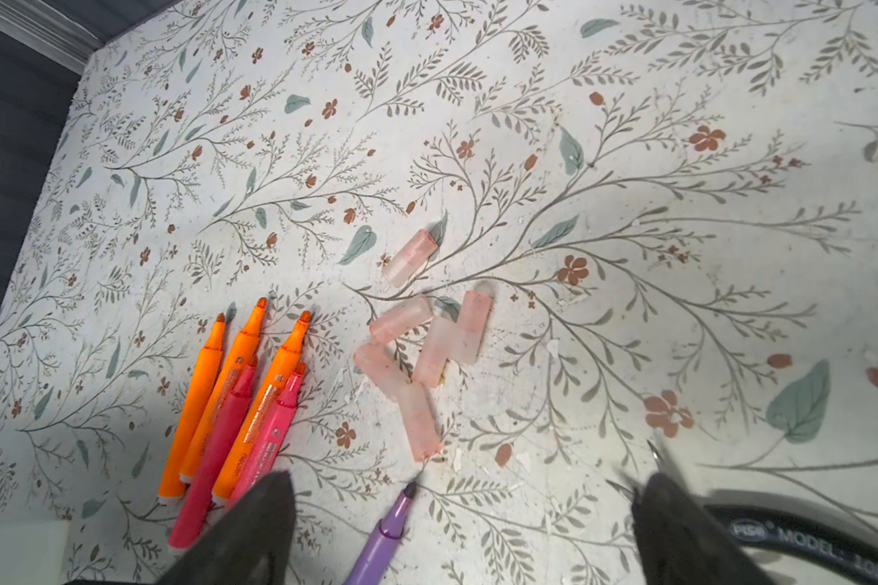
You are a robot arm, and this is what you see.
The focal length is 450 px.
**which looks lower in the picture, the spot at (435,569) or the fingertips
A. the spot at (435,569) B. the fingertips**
A.

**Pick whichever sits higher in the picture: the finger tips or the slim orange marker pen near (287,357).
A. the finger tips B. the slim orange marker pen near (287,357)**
B.

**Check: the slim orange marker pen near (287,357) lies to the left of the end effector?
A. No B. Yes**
B.

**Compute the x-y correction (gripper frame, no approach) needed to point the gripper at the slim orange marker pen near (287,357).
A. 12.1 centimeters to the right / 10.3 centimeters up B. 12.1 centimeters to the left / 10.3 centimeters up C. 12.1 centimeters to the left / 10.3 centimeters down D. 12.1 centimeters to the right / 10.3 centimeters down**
C.

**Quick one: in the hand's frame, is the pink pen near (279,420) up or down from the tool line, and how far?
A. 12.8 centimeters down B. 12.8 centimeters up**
A.

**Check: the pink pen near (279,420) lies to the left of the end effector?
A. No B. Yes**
B.

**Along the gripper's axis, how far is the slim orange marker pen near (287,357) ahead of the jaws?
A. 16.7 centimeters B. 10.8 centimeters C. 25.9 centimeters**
A.

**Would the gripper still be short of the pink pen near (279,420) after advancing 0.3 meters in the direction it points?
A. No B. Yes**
A.

